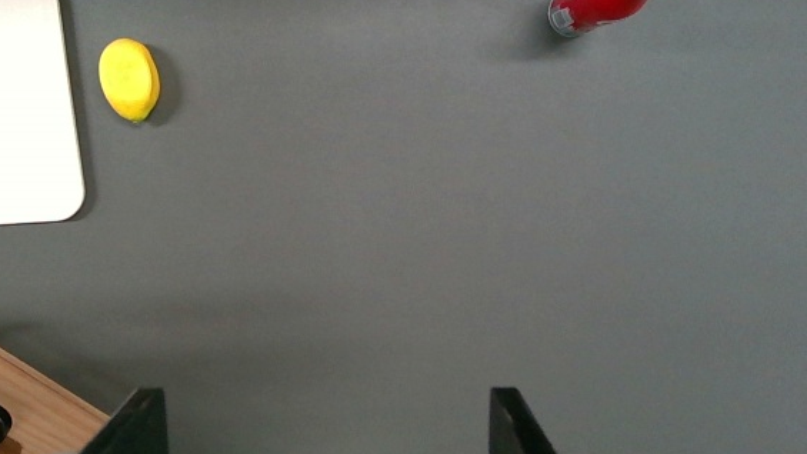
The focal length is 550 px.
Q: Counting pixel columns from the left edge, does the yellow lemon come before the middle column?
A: Yes
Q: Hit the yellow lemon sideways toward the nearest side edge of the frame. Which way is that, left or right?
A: Left
